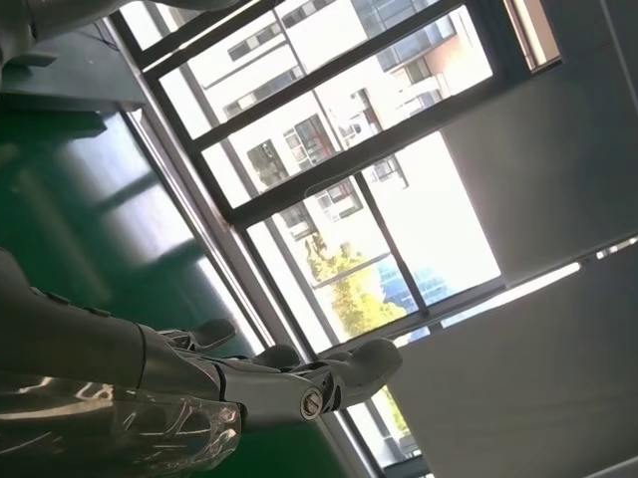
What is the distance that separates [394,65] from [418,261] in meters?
1.479

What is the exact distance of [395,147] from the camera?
3.237 metres

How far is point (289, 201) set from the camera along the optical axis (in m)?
3.462

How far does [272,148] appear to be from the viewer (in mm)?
3404

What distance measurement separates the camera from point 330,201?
136.03 inches

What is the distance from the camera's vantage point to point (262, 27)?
3.237 m

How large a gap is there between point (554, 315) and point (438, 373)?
886 mm

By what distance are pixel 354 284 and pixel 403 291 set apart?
39.3cm

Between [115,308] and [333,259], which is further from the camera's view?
[333,259]

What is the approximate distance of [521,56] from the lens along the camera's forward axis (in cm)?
290.8

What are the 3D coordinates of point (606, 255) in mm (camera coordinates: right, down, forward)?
(1867, 109, 2949)

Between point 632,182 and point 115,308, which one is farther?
point 632,182

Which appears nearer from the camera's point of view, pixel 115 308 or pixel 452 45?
pixel 115 308

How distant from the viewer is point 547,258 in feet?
10.057

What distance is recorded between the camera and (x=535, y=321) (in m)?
3.067

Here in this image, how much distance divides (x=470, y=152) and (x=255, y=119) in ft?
5.266

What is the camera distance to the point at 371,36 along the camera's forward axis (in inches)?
122.98

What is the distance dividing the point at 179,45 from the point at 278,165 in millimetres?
1240

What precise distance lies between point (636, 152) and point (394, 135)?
4.903ft

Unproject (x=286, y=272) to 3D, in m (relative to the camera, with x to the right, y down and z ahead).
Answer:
(-0.282, 0.284, 3.641)

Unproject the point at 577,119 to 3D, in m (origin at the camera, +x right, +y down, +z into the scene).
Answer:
(1.634, -0.763, 2.868)
